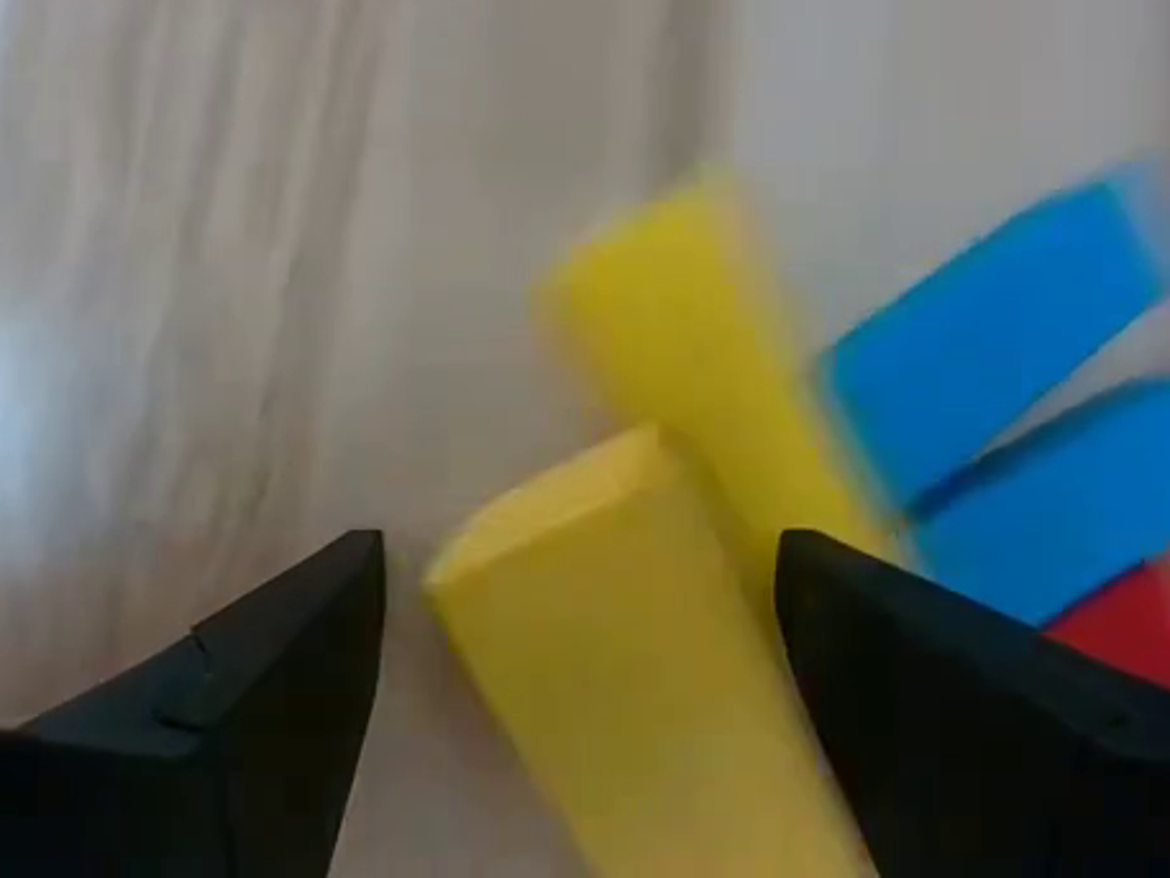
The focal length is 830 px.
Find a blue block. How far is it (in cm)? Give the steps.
Location: (1079, 502)
Edge pixels: (1056, 420), (1140, 558)
Span in the image = √((1140 - 1056)² + (558 - 420)²) = 162 px
Real span ≈ 2.6 cm
Depth = focal length · real span / span in the image = 830 · 2.6 / 162 = 13.3 cm
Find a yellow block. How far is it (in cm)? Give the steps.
Location: (582, 584)
Edge pixels: (526, 762), (764, 643)
Span in the image = √((764 - 526)² + (762 - 643)²) = 266 px
Real span ≈ 2.9 cm
Depth = focal length · real span / span in the image = 830 · 2.9 / 266 = 9.0 cm
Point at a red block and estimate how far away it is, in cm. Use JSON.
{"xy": [1117, 625], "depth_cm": 12.8}
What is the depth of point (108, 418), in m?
0.098
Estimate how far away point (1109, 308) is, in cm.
12.8
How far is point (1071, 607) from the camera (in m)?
0.126
